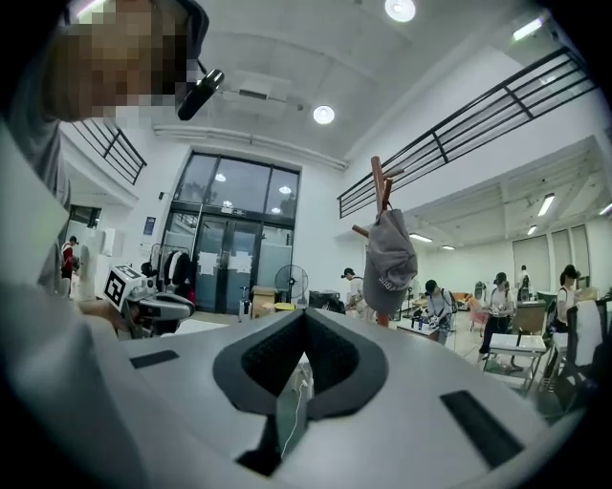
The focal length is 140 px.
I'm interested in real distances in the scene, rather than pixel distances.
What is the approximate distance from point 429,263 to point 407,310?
2.330m

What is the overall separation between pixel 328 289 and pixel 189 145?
5.781 metres

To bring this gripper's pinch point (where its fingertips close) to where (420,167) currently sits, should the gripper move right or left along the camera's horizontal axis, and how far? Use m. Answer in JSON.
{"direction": "right", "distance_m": 1.935}

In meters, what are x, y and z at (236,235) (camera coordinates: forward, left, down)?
(3.549, 1.862, -0.171)

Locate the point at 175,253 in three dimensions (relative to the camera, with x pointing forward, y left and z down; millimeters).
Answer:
(2514, 2907, 256)

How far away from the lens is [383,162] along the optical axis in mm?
2722

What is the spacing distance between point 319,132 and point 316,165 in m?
1.024

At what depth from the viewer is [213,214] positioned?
3.384 meters

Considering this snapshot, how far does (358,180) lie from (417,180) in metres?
1.930

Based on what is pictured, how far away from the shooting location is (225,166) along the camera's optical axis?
368.1 cm

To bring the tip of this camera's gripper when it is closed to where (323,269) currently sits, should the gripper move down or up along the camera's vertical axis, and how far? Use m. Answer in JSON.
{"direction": "down", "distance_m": 0.699}

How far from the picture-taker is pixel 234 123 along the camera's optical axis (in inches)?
126.35

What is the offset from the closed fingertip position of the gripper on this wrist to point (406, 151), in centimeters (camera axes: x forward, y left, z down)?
(206.9, -189.4, -178.7)

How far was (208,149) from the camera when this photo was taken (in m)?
3.337

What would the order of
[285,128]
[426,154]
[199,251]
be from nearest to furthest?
1. [426,154]
2. [199,251]
3. [285,128]

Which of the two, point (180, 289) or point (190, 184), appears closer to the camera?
point (180, 289)

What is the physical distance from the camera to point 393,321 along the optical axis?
3888 mm

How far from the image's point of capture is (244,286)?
134.91 inches

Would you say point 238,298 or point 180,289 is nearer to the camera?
point 180,289

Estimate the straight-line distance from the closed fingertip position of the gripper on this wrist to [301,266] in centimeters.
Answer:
360.9

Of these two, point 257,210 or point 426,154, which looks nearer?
point 426,154

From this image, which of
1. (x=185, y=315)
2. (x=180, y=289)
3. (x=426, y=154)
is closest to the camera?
(x=185, y=315)

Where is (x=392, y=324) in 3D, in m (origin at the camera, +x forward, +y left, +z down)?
(3.630, -2.531, 2.472)

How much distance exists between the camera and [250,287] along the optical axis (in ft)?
11.344

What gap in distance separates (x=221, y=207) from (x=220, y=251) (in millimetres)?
1165

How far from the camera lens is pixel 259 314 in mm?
2739

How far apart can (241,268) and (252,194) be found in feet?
6.825
